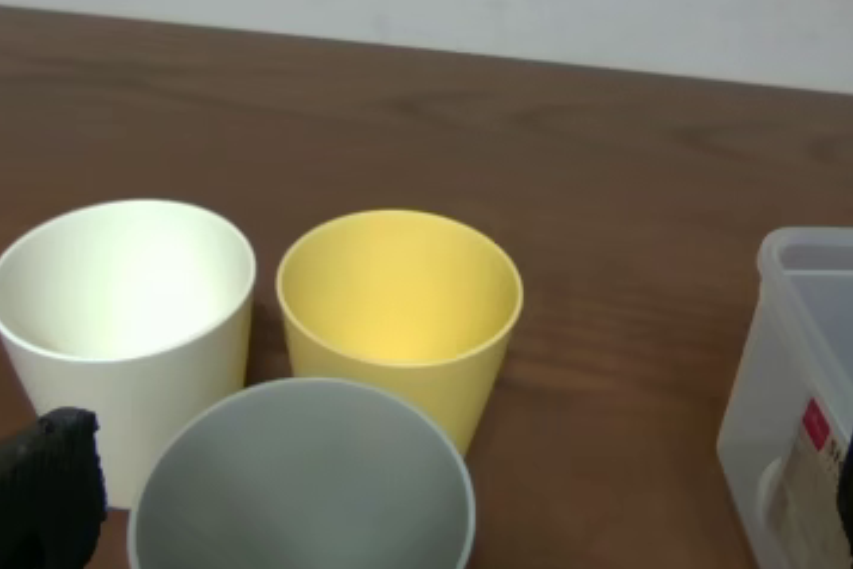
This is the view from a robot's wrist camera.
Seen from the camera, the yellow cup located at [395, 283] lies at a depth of 0.29 metres.
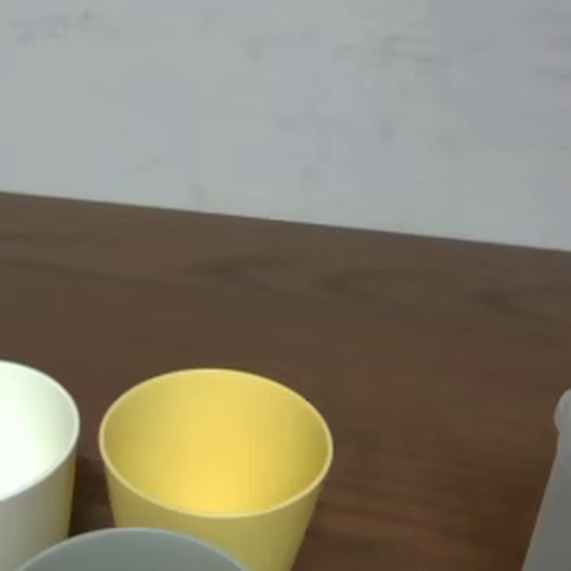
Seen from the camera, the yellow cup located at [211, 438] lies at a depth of 0.29 metres.
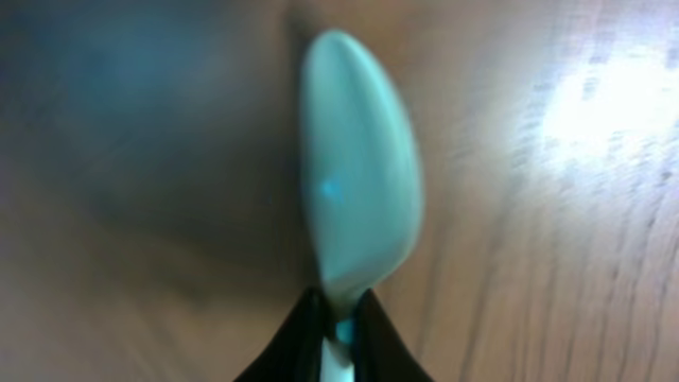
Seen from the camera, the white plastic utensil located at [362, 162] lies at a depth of 0.08 metres.
